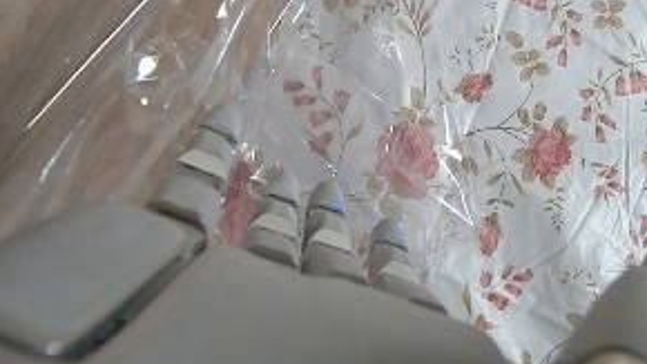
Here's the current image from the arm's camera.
Measured from the camera, the point at (496, 311) is 58.0 centimeters away.
Measured from the camera, the point at (389, 56) is 59.0 centimeters away.
Measured from the camera, the point at (400, 112) is 58.9 centimeters away.
Measured from the camera, the point at (594, 257) is 57.3 centimeters away.
Measured from the camera, the point at (346, 10) is 58.7 centimeters away.
